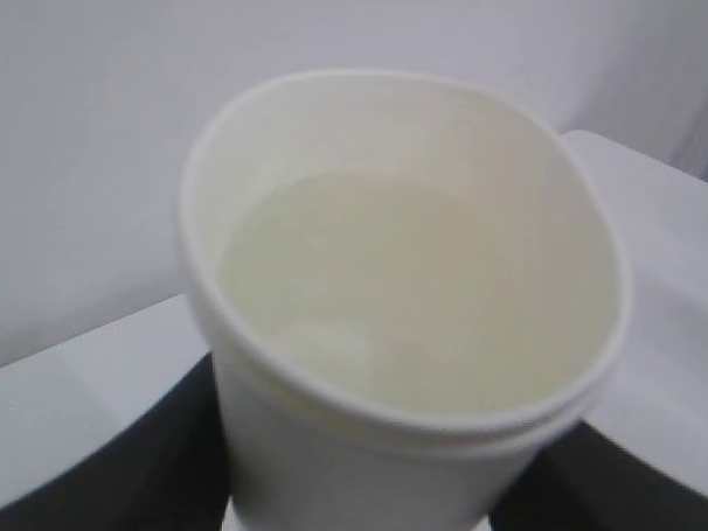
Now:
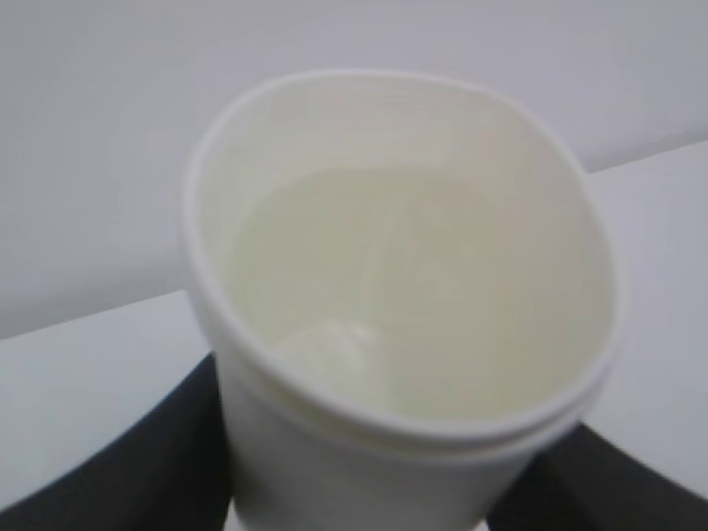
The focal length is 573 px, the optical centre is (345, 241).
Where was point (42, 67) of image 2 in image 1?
out of view
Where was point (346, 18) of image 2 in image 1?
[111, 107]
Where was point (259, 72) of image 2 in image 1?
[14, 167]
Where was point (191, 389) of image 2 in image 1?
on the gripper
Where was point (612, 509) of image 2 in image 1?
on the gripper
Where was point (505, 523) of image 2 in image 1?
on the gripper
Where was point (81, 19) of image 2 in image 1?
out of view
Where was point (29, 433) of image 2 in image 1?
out of view
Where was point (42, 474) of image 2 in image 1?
out of view
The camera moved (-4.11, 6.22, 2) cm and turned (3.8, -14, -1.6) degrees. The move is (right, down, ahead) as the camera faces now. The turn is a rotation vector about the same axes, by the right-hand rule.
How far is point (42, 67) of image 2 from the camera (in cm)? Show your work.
In image 1: out of view, so can't triangulate
Depth by eye ≈ 22.4 cm
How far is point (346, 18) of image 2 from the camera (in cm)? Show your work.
In image 1: (111, 107)
Lens distortion: small
Corrected for the turn = (111, 107) rotated by (-3.8, 14, 1.6) degrees = (267, 150)
Disparity in y = 150 - 18 = 132 px
Pixels from centre = 150 - 241 = -91 px
Depth = (focal length * move down - pixels from centre * move ahead) / disparity = (573 * 6.22 - (-91) * 2) / 132 = (3564.06 - (-182)) / 132 = 3746.06 / 132 = 28.4 cm
